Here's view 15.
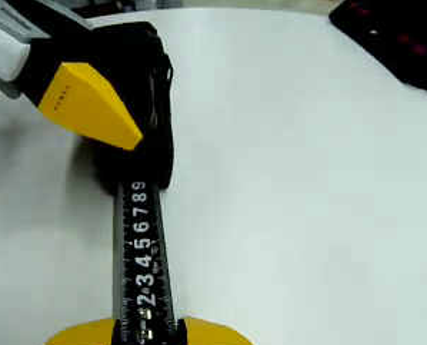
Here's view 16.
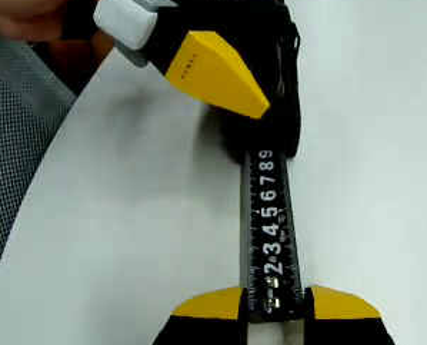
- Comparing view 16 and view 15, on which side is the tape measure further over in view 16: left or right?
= right
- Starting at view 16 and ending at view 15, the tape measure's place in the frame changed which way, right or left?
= left
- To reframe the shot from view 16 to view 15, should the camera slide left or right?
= right
